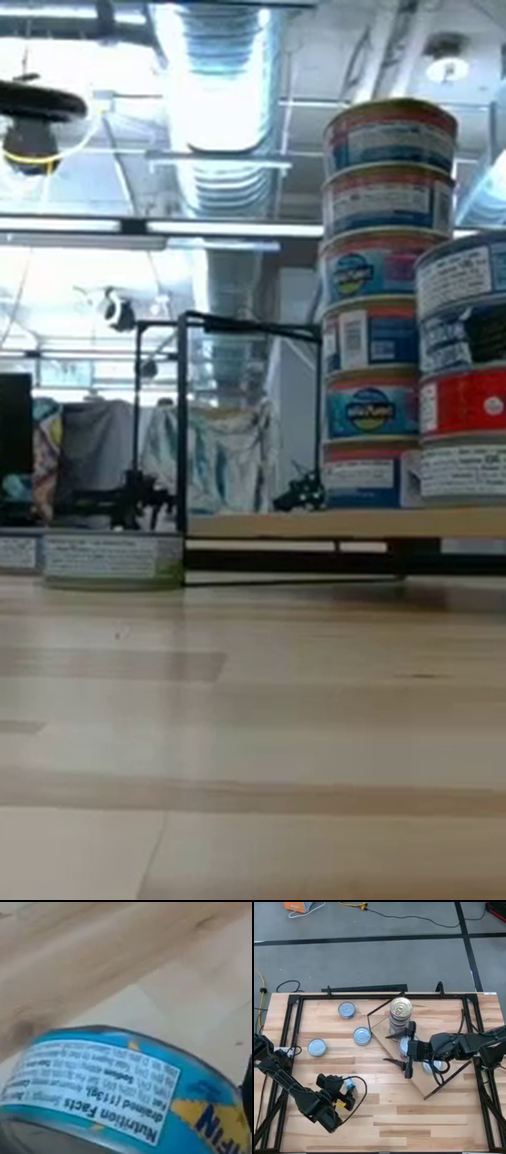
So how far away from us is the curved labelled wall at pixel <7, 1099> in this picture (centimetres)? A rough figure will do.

It's about 11 cm away.

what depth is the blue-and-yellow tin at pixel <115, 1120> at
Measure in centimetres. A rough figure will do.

Depth: 10 cm.

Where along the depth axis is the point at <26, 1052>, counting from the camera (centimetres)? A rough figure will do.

I'd say 13 cm.

